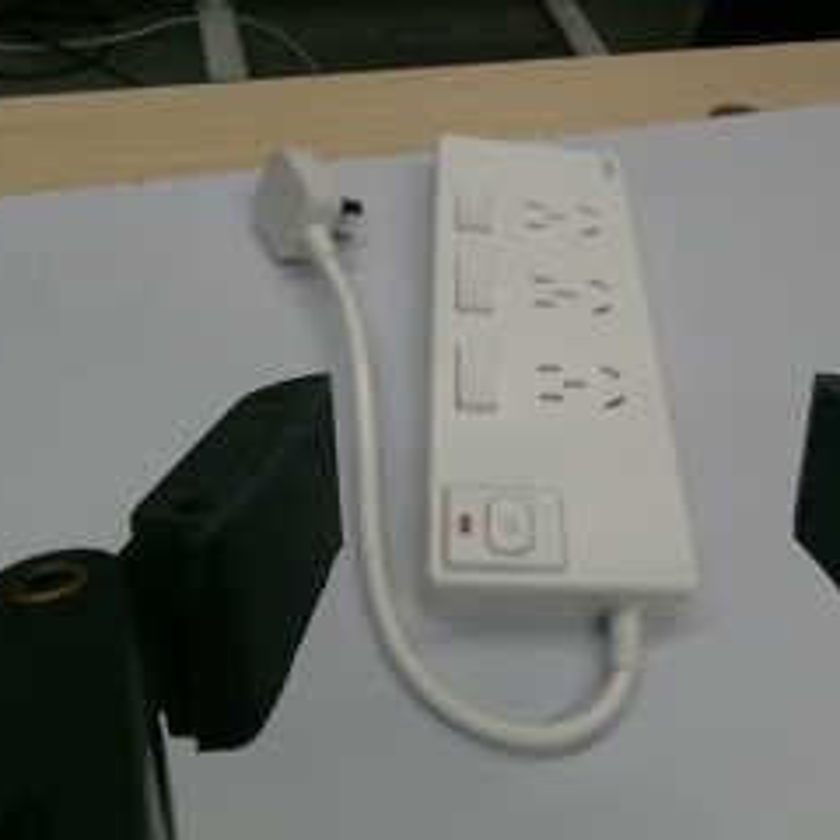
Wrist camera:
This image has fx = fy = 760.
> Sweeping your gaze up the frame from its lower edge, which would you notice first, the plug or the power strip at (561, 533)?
the power strip
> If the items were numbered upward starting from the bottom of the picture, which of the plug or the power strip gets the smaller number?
the power strip
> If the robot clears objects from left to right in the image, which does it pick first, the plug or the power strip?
the plug
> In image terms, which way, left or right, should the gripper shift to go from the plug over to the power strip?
right
